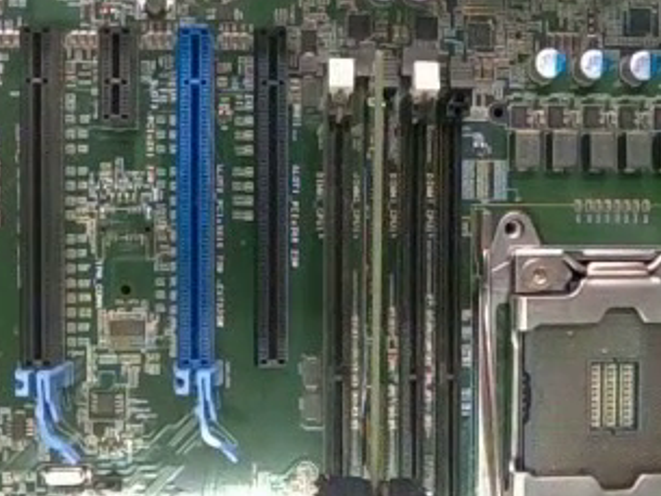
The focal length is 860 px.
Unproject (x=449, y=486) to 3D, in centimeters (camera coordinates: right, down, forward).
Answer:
(3.3, 6.7, 23.9)

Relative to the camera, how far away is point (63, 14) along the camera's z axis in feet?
0.76

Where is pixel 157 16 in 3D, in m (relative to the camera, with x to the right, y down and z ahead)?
(-0.047, -0.063, 0.231)

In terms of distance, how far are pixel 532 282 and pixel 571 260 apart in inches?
0.51

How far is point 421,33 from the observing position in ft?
0.78

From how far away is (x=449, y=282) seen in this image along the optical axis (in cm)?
23.7

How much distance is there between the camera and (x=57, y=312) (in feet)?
0.76

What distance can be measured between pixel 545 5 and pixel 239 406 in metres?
0.14

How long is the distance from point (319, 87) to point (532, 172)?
6.4cm

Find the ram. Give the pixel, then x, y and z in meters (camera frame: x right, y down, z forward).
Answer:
(378,293), at (0.013, 0.012, 0.233)

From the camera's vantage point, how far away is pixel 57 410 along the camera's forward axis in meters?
0.23

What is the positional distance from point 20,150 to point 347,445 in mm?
120

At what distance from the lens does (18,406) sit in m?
0.23

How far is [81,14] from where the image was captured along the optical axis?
0.758 feet

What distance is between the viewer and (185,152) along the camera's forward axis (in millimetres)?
228
